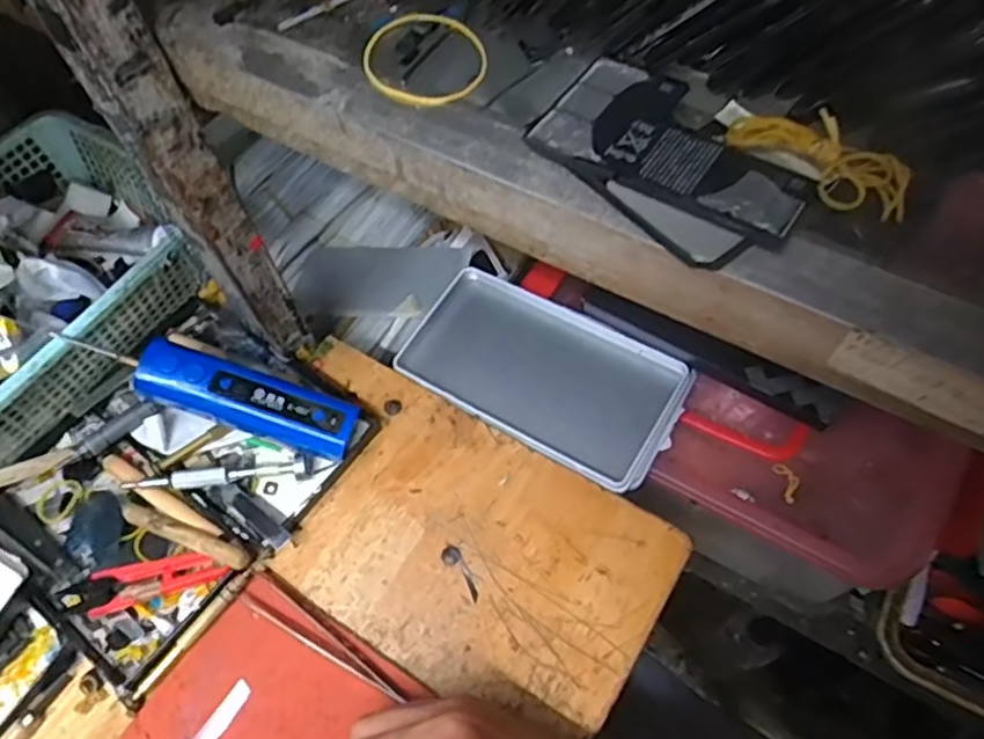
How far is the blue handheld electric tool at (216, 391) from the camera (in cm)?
42.6
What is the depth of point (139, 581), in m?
0.402
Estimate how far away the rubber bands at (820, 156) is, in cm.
22.4
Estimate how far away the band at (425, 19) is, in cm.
28.6
